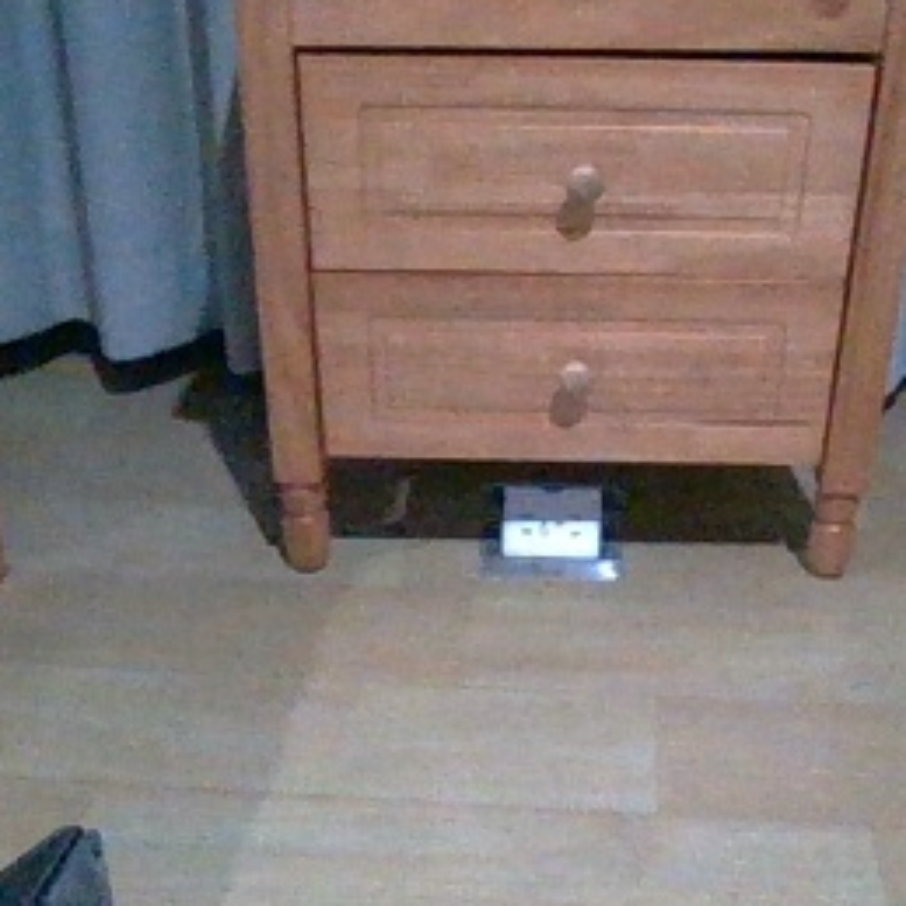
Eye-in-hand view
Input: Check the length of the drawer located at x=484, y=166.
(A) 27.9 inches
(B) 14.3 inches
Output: B
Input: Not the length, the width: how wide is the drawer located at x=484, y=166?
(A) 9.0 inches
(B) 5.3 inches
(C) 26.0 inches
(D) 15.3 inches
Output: B
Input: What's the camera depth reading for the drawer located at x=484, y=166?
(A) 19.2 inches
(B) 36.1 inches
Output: B
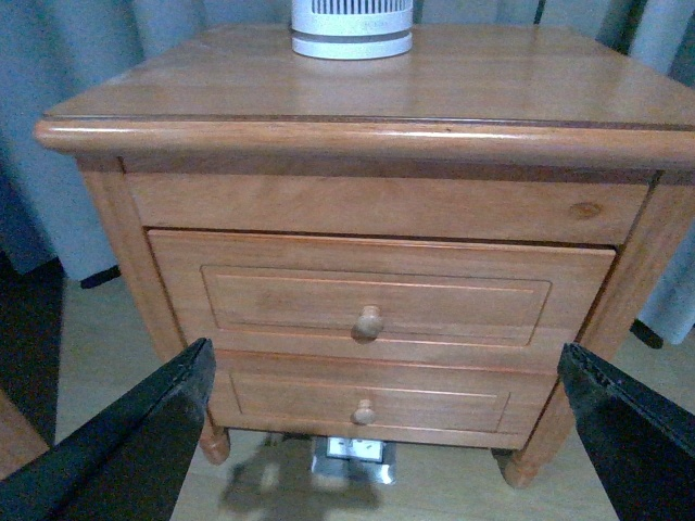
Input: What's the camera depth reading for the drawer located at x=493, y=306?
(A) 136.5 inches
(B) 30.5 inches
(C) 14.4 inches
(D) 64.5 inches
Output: C
